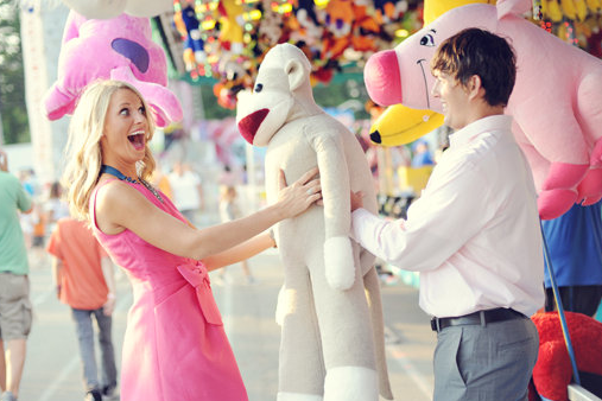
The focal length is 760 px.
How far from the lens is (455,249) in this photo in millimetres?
2010

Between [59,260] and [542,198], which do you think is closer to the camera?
[542,198]

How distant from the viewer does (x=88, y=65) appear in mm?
3115

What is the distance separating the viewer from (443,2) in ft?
9.32

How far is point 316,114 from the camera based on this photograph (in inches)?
101

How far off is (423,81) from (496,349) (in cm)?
107

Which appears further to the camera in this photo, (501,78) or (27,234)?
(27,234)

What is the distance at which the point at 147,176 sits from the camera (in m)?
2.77

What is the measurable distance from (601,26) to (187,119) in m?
29.7

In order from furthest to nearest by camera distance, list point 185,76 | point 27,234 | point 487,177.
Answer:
point 27,234 > point 185,76 > point 487,177

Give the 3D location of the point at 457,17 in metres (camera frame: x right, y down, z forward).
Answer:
(0.56, -0.65, 2.69)

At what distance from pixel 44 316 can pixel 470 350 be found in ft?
24.4

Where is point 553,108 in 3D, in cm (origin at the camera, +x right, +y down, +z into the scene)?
(85, -31, 252)

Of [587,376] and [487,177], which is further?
[587,376]

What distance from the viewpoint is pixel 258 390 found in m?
5.22

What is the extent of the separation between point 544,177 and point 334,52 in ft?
13.9

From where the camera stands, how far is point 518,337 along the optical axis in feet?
6.63

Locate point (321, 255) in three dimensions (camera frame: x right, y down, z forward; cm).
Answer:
(6, 17, 239)

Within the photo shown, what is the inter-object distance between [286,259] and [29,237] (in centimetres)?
1184

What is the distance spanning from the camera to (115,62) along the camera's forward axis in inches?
122

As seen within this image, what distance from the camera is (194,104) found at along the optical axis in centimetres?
3704

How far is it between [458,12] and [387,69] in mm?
337

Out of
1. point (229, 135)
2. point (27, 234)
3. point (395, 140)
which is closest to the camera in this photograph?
point (395, 140)
